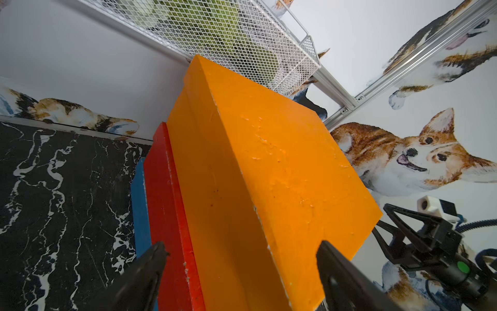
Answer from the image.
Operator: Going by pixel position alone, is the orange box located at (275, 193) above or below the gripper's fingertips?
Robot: above
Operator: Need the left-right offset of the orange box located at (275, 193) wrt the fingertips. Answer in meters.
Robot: 0.028 to the right
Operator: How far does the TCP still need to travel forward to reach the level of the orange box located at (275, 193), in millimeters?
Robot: 60
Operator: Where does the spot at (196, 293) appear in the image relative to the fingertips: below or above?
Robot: below
